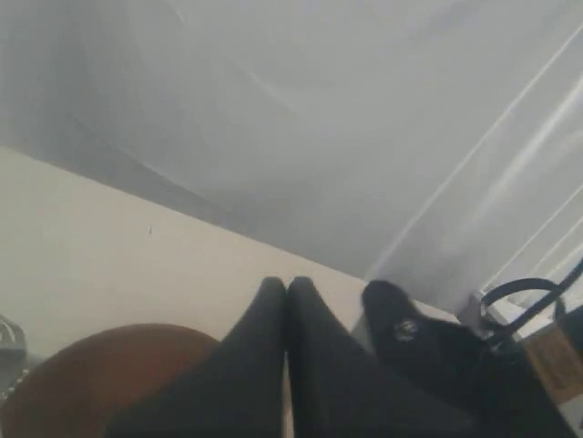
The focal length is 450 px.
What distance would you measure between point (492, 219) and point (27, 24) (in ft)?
3.456

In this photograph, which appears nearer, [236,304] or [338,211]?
[236,304]

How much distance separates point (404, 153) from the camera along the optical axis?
0.910m

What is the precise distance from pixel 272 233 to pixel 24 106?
0.477 metres

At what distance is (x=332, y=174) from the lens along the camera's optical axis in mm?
867

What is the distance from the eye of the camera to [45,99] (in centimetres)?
57.9

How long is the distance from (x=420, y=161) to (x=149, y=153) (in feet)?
1.807

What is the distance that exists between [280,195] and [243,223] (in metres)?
0.086

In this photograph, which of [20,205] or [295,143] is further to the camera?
[295,143]

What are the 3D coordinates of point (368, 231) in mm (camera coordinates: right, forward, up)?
(177, 1004, -73)

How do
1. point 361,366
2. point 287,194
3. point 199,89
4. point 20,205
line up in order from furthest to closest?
point 287,194 → point 199,89 → point 20,205 → point 361,366

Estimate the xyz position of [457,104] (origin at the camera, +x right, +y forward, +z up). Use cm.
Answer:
(33.1, 88.9, 18.6)

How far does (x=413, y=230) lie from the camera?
3.467 feet

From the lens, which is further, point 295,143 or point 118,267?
point 295,143

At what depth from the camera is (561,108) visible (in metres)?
1.005

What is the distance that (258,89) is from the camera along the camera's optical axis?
2.293 feet

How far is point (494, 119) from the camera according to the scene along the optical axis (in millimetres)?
951

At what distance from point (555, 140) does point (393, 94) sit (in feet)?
1.654

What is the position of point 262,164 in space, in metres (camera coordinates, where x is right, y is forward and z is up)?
(-0.047, 0.784, 0.060)

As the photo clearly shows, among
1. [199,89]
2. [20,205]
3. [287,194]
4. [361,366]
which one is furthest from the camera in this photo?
[287,194]

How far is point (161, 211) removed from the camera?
0.685 m

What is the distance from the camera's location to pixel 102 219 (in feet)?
1.890

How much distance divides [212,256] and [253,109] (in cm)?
24.1
